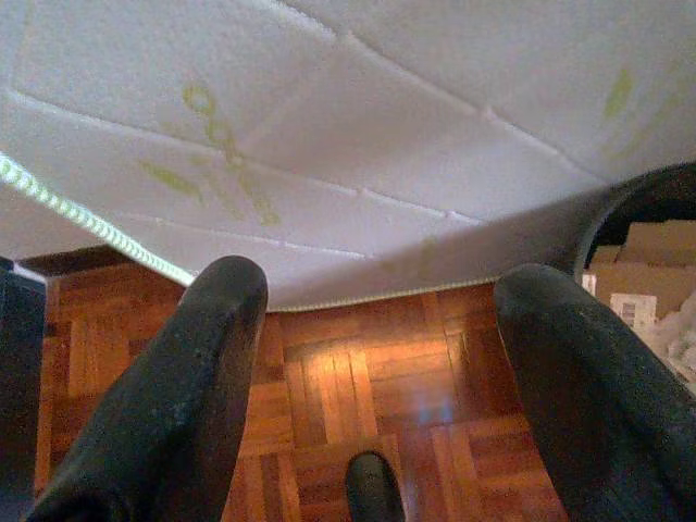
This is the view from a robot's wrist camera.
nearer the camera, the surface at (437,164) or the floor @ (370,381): The surface at (437,164).
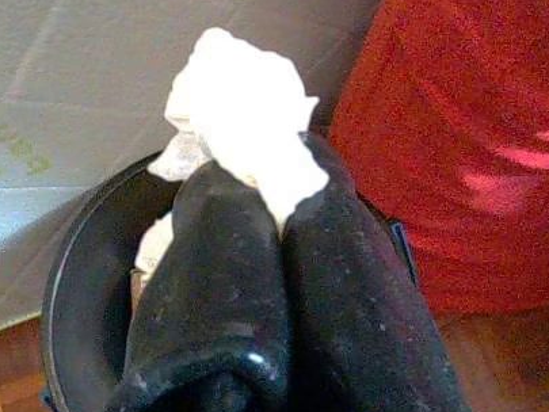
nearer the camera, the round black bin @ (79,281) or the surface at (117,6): The surface at (117,6).
